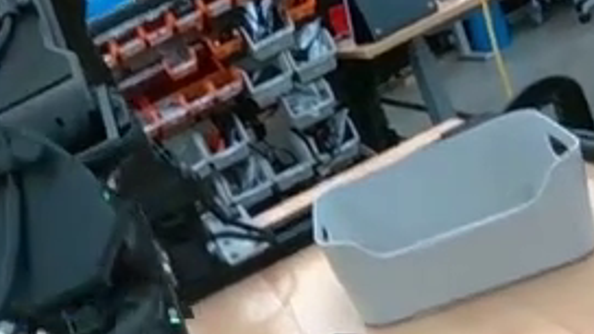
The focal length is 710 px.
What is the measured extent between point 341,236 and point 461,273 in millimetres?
131

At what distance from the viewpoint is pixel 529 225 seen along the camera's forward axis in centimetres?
52.4

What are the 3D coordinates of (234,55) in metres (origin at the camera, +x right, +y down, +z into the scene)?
(-0.211, -0.356, 2.338)

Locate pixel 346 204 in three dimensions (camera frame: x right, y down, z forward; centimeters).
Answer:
(4.1, 3.4, 65.1)

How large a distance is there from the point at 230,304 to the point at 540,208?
32.2 cm

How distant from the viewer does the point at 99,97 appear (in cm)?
35.0

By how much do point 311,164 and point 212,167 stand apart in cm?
32.5

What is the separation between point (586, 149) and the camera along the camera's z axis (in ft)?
2.261

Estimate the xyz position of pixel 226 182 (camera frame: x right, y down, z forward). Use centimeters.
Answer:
(-24.8, 5.4, 241.2)

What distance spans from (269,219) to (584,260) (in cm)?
40.9

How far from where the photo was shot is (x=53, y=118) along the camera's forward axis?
13.69 inches

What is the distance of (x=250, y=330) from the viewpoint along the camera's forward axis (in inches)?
25.26

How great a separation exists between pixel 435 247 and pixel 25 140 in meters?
0.332

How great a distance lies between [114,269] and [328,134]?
2.164 meters

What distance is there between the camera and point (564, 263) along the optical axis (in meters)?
0.537

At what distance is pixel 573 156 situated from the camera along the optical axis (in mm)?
519

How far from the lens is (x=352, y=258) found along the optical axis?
534 millimetres

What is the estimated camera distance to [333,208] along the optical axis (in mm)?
640
